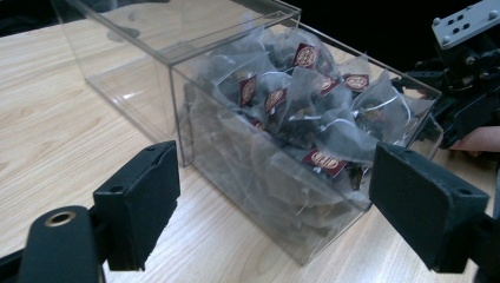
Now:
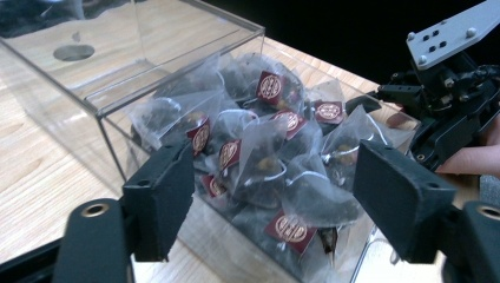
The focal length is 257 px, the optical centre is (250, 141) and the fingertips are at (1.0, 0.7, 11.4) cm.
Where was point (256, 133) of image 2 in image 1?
[298, 84]
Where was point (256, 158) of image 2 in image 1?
[295, 107]
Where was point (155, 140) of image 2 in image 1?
[213, 87]
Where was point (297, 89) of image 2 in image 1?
[329, 61]
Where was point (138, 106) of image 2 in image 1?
[199, 61]
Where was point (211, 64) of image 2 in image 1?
[255, 35]
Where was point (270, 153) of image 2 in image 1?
[308, 103]
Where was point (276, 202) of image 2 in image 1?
[311, 144]
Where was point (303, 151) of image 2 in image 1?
[334, 107]
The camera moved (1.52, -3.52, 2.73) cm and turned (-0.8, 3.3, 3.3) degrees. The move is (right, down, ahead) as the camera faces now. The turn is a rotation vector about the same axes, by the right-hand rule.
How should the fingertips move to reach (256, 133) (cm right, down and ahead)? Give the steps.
Match in image 1: (298, 84)
Lens distortion: small
Corrected for the turn = (298, 84) rotated by (0.8, -3.3, -3.3) degrees = (280, 79)
Disparity in y = 79 - 133 = -54 px
Pixels from centre = 79 - 141 = -62 px
Depth = (focal length · move down - pixels from centre · move ahead) / disparity = (257 · (-3.52) - (-62) · 2.73) / (-54) = (-904.64 - (-169.26)) / (-54) = -735.38 / (-54) = 13.6 cm
Right of the camera = (x - centre x) · depth / focal length = (256 - 250) · 13.6 / 257 = 0.3 cm
Down from the camera = (y - centre y) · depth / focal length = (133 - 141) · 13.6 / 257 = -0.4 cm
Offset = (right, down, depth) - fingertips = (0.3, -0.4, 13.6) - (1.0, 0.7, 11.4) = (-0.7, -1.1, 2.2) cm
Between the fingers? no
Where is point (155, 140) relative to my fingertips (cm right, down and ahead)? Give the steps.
Match in image 1: (213, 87)
Lens distortion: small
Corrected for the turn = (213, 87) rotated by (0.8, -3.3, -3.3) degrees = (194, 85)
Disparity in y = 85 - 140 = -55 px
Pixels from centre = 85 - 141 = -56 px
Depth = (focal length · move down - pixels from centre · move ahead) / disparity = (257 · (-3.52) - (-56) · 2.73) / (-55) = (-904.64 - (-152.88)) / (-55) = -751.76 / (-55) = 13.7 cm
Right of the camera = (x - centre x) · depth / focal length = (155 - 250) · 13.7 / 257 = -5.1 cm
Down from the camera = (y - centre y) · depth / focal length = (140 - 141) · 13.7 / 257 = -0.1 cm
Offset = (right, down, depth) - fingertips = (-5.1, -0.1, 13.7) - (1.0, 0.7, 11.4) = (-6.1, -0.8, 2.3) cm
Between the fingers? no
